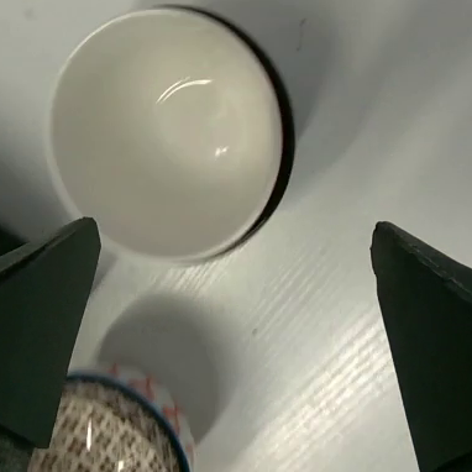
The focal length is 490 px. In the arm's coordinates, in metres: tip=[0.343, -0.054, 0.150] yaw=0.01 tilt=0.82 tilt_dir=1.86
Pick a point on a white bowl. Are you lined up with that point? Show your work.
White bowl: at (166, 131)
Going straight down, the gripper lands at: (311, 183)
Offset right in the image: about -0.092 m
Offset up in the image: about 0.031 m
Image right, in the arm's axes = (cos(yaw), sin(yaw)) = (cos(0.01), sin(0.01)) = (1.000, 0.010)
Image up, in the arm's axes = (-sin(yaw), cos(yaw)) = (-0.010, 1.000)
Move = offset right * image right + offset up * image up = -0.092 * (1.000, 0.010) + 0.031 * (-0.010, 1.000) = (-0.092, 0.030) m
Goal = tip + move = (0.343, -0.054) + (-0.092, 0.030) = (0.251, -0.024) m
Distance to move = sqrt((-0.092)^2 + 0.030^2) = 0.097 m
Lined up (within 0.02 m)? 0.097 >= 0.02, so no
